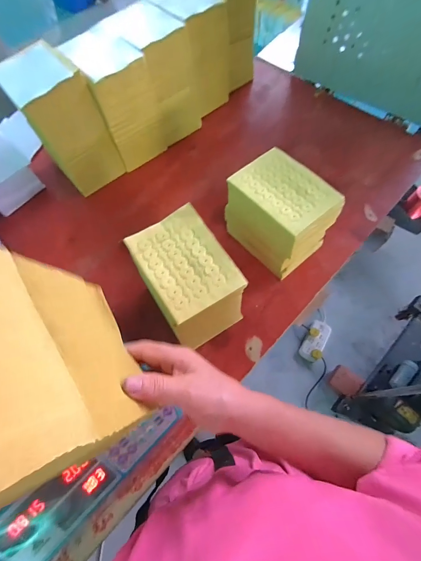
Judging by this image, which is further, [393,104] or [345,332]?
[345,332]

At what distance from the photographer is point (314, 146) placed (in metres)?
0.72

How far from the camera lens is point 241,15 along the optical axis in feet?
2.07

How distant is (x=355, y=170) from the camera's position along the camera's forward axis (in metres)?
0.66

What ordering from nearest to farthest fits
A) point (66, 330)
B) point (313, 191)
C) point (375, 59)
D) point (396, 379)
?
point (66, 330) → point (313, 191) → point (375, 59) → point (396, 379)

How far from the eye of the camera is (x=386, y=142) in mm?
696

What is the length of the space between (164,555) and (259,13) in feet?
9.86

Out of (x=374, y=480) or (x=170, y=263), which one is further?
(x=170, y=263)

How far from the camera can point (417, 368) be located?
0.93m

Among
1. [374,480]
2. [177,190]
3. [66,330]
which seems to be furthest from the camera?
[177,190]

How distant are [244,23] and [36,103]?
0.51 meters

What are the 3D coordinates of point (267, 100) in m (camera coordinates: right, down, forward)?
(0.163, -0.513, 0.790)

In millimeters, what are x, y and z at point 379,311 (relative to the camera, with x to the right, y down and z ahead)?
(880, 168, 1405)

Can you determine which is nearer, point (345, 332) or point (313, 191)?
point (313, 191)

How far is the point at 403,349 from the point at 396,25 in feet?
3.65

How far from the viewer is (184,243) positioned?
0.41 meters

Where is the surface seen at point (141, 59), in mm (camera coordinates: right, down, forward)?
(-134, -422, 524)

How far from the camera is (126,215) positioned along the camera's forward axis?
2.029ft

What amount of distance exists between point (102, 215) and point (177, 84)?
0.34 meters

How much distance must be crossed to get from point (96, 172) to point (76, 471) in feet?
1.88

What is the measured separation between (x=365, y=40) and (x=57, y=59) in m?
0.70

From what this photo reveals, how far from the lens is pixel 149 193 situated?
0.63 metres

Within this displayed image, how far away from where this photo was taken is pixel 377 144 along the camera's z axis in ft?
2.27
